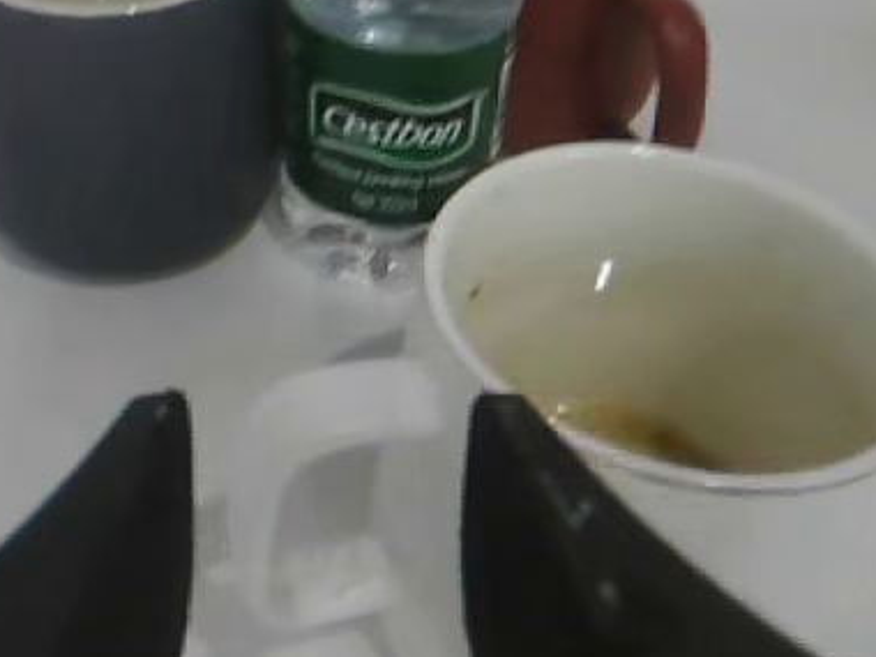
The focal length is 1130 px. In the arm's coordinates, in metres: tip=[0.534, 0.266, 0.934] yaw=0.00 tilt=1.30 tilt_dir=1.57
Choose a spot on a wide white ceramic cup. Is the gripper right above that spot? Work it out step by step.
Wide white ceramic cup: at (798, 542)
Where the gripper would land: below the picture
Error right in the picture: about 0.069 m
Error up in the picture: about 0.022 m
Picture right, in the arm's axes = (cos(yaw), sin(yaw)) = (cos(0.00), sin(0.00)) = (1.000, 0.000)
Picture up, in the arm's axes = (-sin(yaw), cos(yaw)) = (0.000, 1.000)
Move = error right * picture right + error up * picture up = 0.069 * (1.000, 0.000) + 0.022 * (0.000, 1.000) = (0.069, 0.022) m
Target = tip + move = (0.534, 0.266) + (0.069, 0.022) = (0.603, 0.288) m
Distance to move = sqrt(0.069^2 + 0.022^2) = 0.072 m
Lined up (within 0.02 m)? 0.072 >= 0.02, so no
